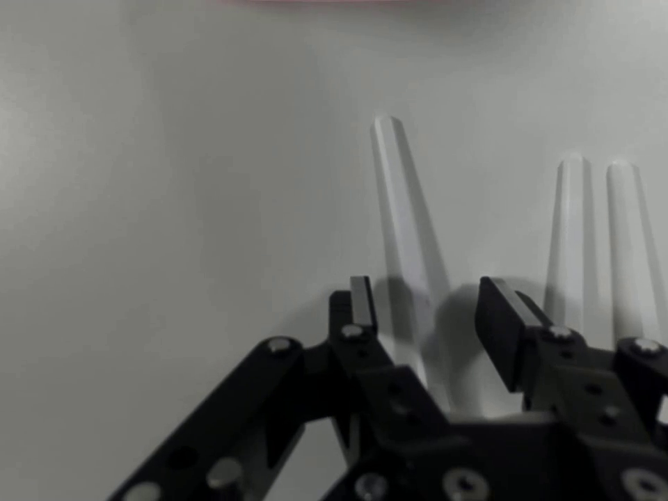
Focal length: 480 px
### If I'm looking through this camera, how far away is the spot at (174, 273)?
0.180 m.

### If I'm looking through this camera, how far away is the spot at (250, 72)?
0.170 m.

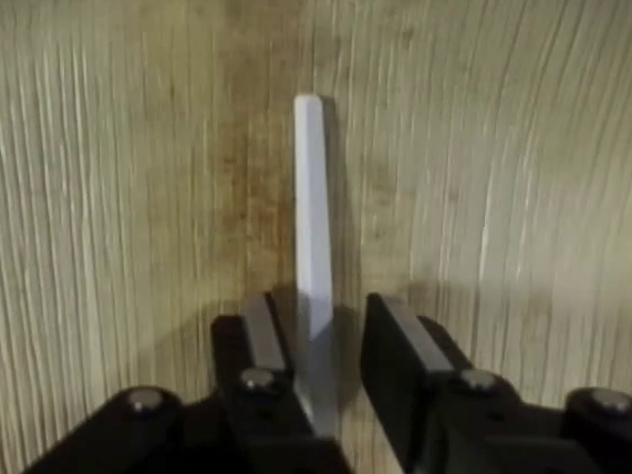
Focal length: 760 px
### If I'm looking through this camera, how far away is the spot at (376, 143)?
0.176 m.

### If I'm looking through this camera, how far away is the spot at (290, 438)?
0.105 m.

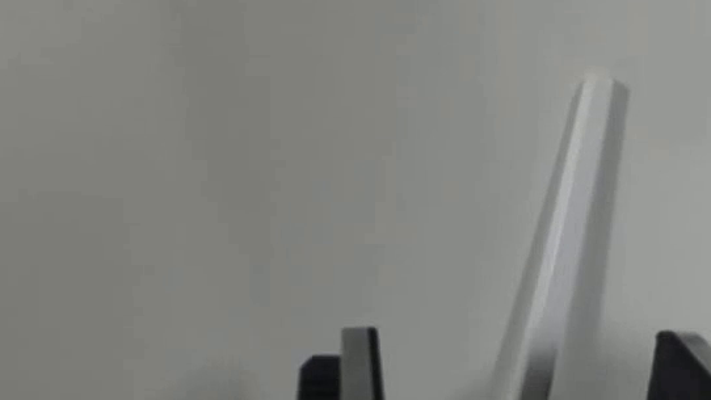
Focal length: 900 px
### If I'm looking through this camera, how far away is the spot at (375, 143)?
0.196 m.

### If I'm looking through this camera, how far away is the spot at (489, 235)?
0.195 m.

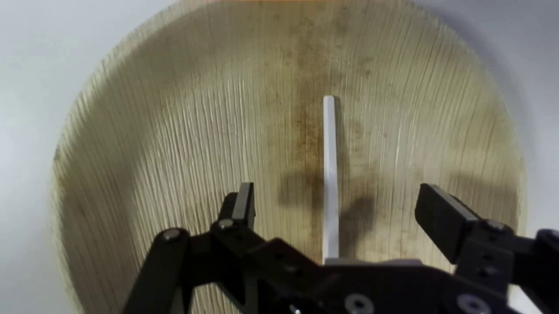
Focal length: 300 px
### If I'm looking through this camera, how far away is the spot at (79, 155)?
0.147 m.

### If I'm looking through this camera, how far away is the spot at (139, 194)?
0.170 m.

